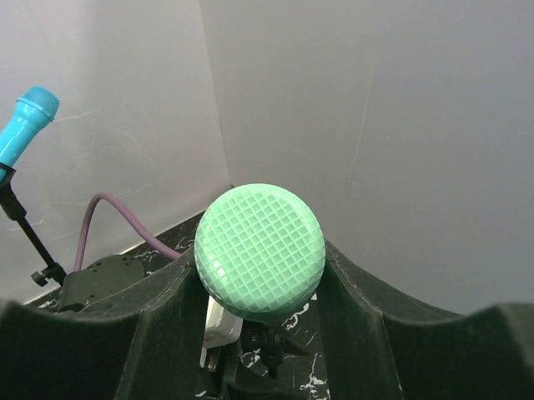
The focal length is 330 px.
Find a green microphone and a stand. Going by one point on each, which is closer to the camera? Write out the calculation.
Green microphone: at (260, 250), depth ≈ 10.2 cm
Stand: at (10, 203), depth ≈ 47.5 cm
Depths: 10.2 < 47.5
Closer: green microphone
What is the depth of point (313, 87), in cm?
53.5
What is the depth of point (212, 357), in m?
0.275
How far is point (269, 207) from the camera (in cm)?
10.8
